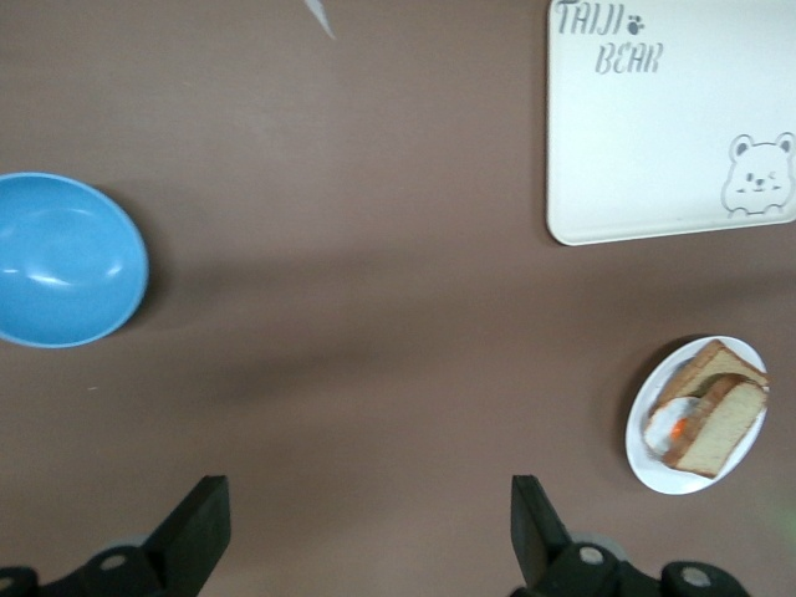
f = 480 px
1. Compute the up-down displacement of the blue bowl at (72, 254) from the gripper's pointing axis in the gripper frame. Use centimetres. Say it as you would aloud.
Eight centimetres up
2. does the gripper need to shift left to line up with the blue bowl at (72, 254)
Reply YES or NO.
YES
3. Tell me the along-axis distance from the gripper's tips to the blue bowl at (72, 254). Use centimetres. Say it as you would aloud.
Twenty-five centimetres
